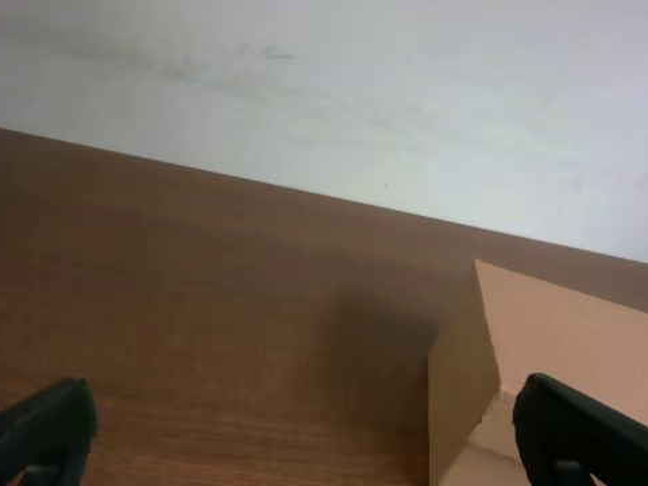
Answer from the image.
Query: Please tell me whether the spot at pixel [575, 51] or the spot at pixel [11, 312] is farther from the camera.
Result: The spot at pixel [575, 51]
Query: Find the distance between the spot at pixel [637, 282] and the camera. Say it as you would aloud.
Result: Sixty-two centimetres
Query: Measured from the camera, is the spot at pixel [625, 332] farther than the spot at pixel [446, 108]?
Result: Nope
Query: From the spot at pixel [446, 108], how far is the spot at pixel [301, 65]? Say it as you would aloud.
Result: Twenty centimetres
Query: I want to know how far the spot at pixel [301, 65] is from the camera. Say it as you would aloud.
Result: Fifty-five centimetres
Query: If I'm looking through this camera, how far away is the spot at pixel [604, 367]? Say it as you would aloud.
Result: Twenty-five centimetres
